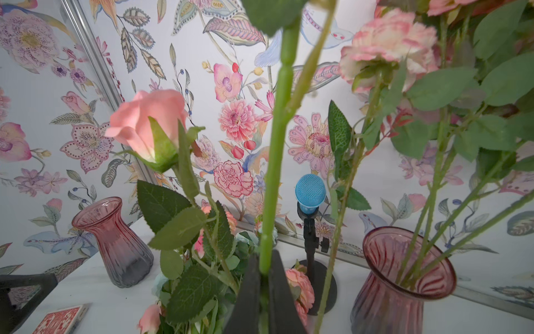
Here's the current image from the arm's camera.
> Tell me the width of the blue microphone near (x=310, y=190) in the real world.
4.7 centimetres
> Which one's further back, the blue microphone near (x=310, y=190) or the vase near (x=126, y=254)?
the vase
